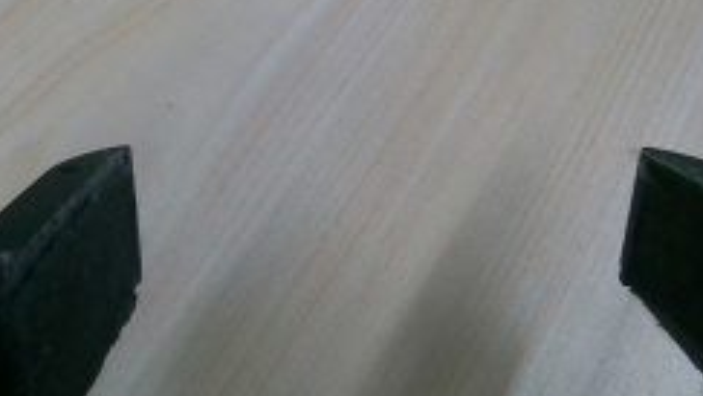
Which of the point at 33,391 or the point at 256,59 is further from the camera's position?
the point at 256,59

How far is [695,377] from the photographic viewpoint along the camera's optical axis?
127mm

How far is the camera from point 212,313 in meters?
0.12

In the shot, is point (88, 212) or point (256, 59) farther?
point (256, 59)

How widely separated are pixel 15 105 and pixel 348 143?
0.247ft

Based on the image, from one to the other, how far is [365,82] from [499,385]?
0.07 m

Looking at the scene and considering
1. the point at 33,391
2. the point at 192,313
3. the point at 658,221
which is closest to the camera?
the point at 33,391

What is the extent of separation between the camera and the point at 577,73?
5.87 inches

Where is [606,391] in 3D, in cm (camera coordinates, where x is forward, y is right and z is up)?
(12.5, 4.8, -3.7)

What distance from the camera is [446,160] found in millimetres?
139

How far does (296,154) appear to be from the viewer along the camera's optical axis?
0.14 m

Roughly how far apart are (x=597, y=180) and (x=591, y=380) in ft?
0.14

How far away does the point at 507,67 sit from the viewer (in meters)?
0.15

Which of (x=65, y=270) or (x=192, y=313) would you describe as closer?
(x=65, y=270)

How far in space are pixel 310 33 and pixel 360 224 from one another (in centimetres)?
4.9

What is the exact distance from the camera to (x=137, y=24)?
145 millimetres

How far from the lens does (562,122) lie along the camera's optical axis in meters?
0.14

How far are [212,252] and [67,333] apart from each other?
0.06m

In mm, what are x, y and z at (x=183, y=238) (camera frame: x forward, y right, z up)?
(128, -35, -8)

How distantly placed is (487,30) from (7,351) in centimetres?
12.5

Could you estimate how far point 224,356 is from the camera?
12.1cm

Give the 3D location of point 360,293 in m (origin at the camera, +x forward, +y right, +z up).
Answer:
(0.127, 0.002, -0.019)

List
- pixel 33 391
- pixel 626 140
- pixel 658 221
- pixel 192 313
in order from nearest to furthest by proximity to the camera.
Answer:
pixel 33 391 → pixel 658 221 → pixel 192 313 → pixel 626 140
